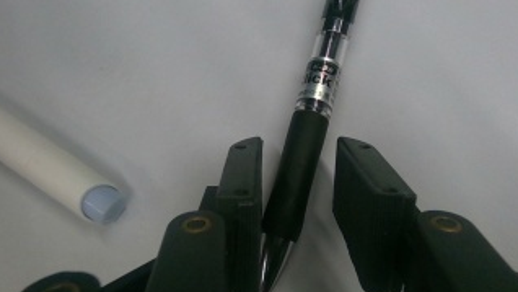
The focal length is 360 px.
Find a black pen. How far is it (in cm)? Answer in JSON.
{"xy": [285, 211], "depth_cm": 9.8}
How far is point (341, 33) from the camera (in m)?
0.122
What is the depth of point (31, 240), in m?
0.107
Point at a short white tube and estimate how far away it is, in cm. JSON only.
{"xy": [28, 154], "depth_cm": 10.4}
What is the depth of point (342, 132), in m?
0.118
